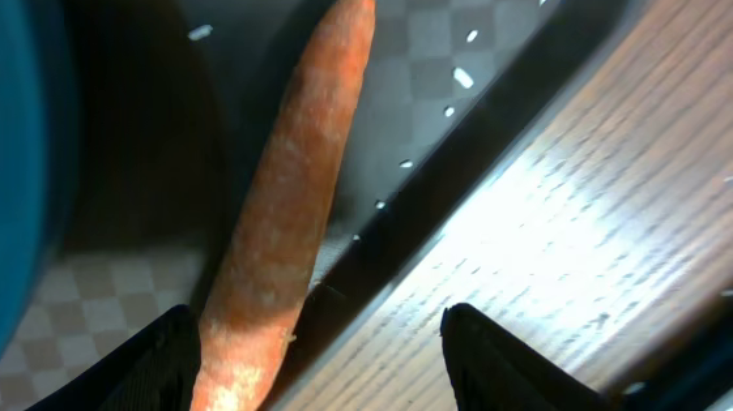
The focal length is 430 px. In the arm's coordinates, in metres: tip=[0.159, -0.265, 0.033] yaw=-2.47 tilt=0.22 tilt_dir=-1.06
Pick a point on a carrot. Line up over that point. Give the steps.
Carrot: at (260, 285)
Where the gripper would land: (312, 286)
Gap right in the picture: about -0.013 m
Gap up in the picture: about 0.001 m
Picture right, in the arm's axes = (cos(yaw), sin(yaw)) = (cos(-2.47), sin(-2.47)) = (-0.783, -0.622)
Picture up, in the arm's axes = (-sin(yaw), cos(yaw)) = (0.622, -0.783)
Move = gap right * picture right + gap up * picture up = -0.013 * (-0.783, -0.622) + 0.001 * (0.622, -0.783) = (0.011, 0.007) m
Target = tip + move = (0.159, -0.265) + (0.011, 0.007) = (0.170, -0.258) m
Distance to move = sqrt(0.011^2 + 0.007^2) = 0.013 m
Lined up to begin with (within 0.02 m)? 0.013 < 0.02, so yes
